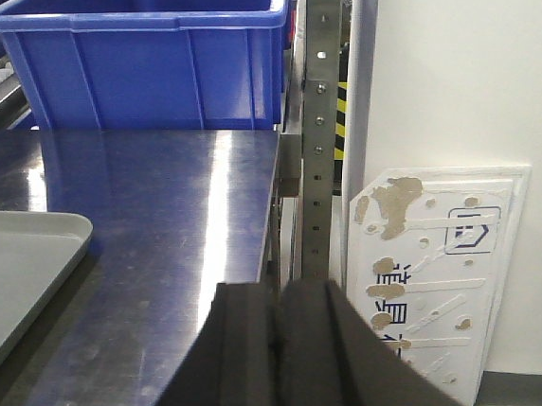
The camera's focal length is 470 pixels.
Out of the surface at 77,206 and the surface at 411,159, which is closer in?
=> The surface at 77,206.
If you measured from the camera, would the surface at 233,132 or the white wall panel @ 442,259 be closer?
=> The surface at 233,132.
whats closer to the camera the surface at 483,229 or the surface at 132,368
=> The surface at 132,368.
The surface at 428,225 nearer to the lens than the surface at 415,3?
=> No.
